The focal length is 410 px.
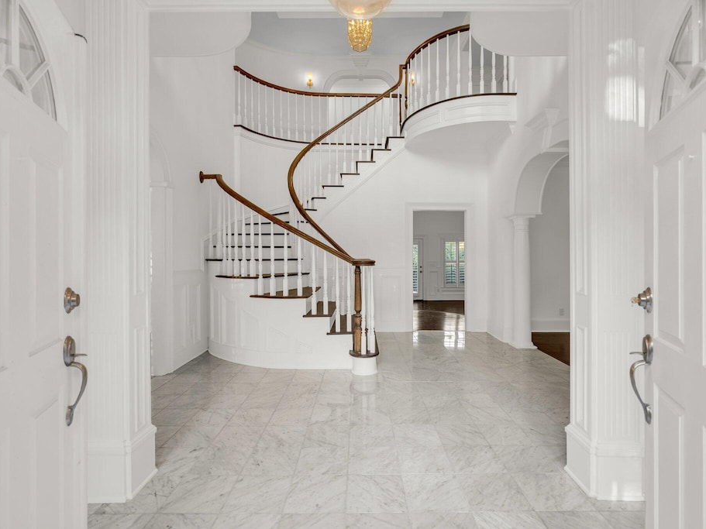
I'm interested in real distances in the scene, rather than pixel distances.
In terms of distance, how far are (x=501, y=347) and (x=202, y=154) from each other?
4538 millimetres

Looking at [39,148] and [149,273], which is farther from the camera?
[149,273]

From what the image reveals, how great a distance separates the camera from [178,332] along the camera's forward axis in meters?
4.40

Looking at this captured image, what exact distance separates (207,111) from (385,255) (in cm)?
321

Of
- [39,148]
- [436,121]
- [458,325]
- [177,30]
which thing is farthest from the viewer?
[458,325]

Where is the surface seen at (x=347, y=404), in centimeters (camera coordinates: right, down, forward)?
(-4, 113, 333)

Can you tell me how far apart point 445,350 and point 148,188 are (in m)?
4.06

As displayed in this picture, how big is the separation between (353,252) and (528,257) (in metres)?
2.55

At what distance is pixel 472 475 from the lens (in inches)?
87.8

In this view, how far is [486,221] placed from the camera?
641 cm

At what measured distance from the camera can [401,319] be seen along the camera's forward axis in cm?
646

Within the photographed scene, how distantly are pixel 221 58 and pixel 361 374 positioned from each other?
4.83 metres

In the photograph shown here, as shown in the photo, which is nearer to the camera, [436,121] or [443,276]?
[436,121]

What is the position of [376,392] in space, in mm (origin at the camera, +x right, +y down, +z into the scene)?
(208, 1128, 3631)

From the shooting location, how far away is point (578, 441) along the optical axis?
6.96ft

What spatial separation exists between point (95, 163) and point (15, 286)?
4.08 ft

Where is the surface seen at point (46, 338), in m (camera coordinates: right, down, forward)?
(-0.87, 0.21, 1.18)

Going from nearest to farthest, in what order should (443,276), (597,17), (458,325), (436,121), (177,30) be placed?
1. (597,17)
2. (177,30)
3. (436,121)
4. (458,325)
5. (443,276)

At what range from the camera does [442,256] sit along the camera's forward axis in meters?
11.7

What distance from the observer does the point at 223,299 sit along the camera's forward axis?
4.67 m

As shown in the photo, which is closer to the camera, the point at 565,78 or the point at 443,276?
the point at 565,78

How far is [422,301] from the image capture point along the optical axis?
1144 centimetres

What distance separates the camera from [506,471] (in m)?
2.26
